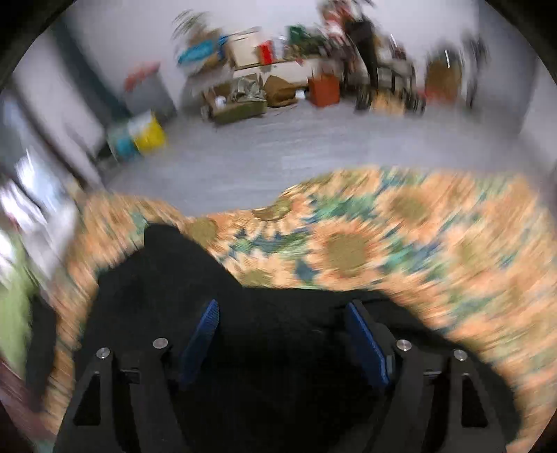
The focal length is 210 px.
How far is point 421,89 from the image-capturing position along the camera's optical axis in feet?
4.62

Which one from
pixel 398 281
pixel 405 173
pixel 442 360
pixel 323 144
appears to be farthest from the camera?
pixel 323 144

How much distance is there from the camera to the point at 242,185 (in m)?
1.09

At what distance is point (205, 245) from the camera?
0.18 m

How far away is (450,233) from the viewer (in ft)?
0.51

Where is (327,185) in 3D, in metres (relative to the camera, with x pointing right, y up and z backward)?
(0.048, 0.056, -0.199)

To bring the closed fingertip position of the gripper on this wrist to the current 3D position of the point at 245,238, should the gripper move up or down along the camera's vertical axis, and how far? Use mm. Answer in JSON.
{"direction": "up", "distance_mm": 41}

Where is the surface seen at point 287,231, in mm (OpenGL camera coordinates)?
(8, 10, -179)

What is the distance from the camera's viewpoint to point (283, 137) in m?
1.24

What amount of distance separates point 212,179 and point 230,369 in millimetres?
1199

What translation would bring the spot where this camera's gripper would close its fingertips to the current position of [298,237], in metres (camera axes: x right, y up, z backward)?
(0.015, 0.042, -0.045)

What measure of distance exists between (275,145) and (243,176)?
0.994ft

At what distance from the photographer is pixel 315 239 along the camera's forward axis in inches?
6.77

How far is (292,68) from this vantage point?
51.35 inches

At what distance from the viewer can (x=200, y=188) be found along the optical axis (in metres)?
1.15

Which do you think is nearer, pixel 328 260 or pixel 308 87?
pixel 328 260

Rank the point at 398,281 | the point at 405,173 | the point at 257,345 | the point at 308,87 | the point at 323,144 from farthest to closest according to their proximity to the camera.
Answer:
the point at 308,87, the point at 323,144, the point at 405,173, the point at 398,281, the point at 257,345

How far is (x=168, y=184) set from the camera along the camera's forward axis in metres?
1.24

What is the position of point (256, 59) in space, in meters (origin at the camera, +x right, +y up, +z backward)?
(-0.184, 1.492, -1.257)

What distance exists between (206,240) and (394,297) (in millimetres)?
163

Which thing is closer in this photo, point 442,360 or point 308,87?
point 442,360

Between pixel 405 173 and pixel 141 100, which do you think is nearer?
pixel 405 173

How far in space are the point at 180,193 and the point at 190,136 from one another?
0.69 meters

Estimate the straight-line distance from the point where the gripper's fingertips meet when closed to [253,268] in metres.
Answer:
0.04

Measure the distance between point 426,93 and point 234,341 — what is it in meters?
2.53

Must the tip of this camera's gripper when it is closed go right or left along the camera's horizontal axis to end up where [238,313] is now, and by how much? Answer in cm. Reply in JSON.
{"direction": "left", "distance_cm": 2.7}

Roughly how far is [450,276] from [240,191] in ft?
3.43
